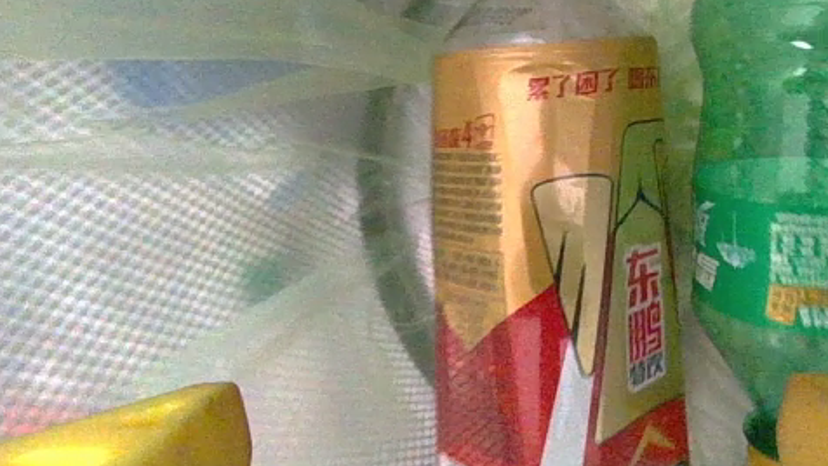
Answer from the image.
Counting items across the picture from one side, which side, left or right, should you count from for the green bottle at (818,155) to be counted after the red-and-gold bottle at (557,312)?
Left.
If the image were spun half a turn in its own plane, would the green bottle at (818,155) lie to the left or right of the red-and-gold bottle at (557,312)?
Left.
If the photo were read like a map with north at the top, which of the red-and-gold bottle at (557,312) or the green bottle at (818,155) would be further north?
The green bottle.
